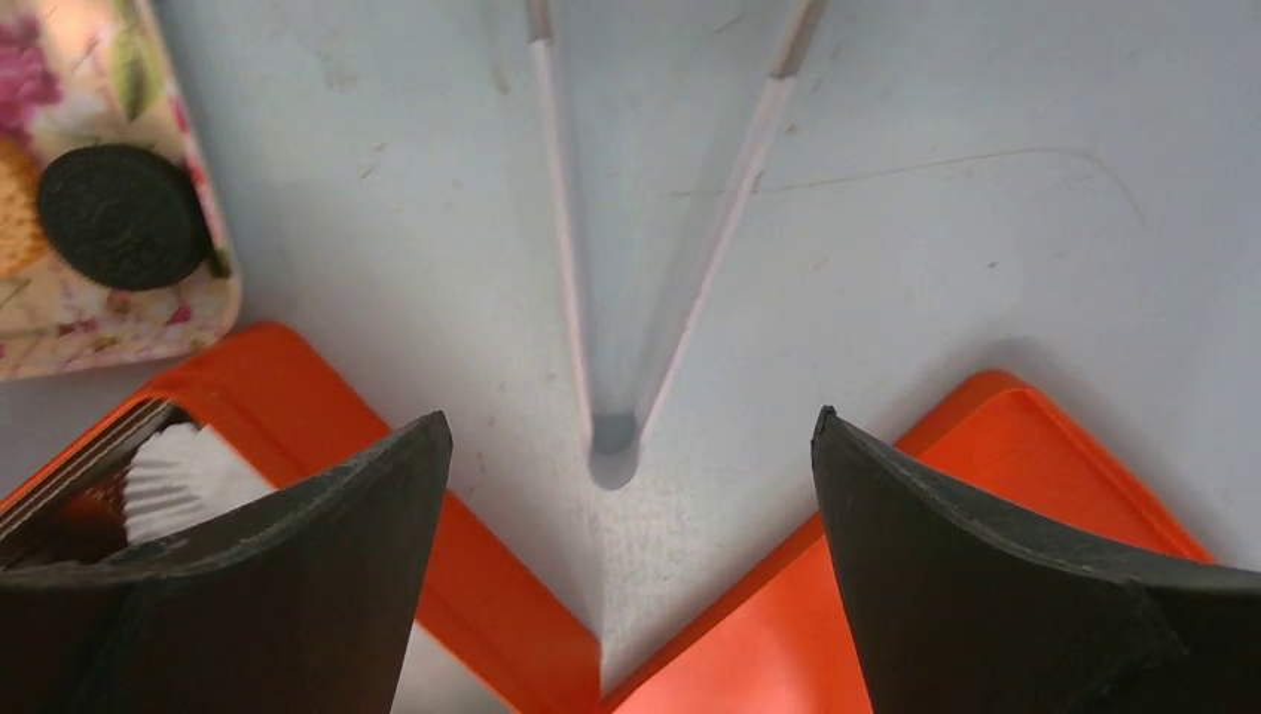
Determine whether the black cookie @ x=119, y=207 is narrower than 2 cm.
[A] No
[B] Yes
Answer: A
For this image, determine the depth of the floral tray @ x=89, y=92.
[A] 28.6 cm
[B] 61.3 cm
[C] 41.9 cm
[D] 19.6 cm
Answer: D
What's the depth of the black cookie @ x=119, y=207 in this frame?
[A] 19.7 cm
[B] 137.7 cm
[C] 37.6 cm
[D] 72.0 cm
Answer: A
